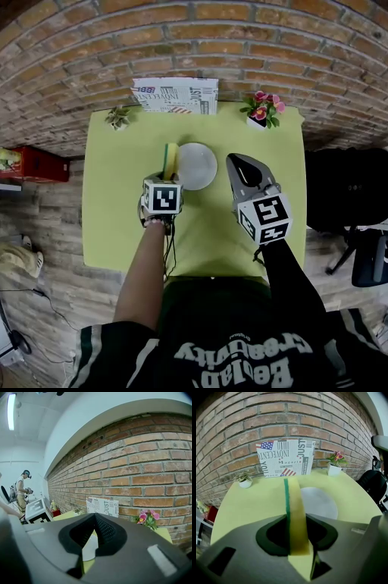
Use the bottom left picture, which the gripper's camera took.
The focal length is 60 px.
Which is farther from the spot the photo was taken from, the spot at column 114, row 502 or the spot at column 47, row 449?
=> the spot at column 47, row 449
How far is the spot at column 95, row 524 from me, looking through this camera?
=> approximately 9.8 cm
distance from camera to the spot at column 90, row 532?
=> approximately 9.0 cm
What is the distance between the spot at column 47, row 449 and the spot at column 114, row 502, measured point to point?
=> approximately 222.3 cm
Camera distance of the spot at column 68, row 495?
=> approximately 69.9 cm
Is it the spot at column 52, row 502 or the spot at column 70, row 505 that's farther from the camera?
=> the spot at column 52, row 502
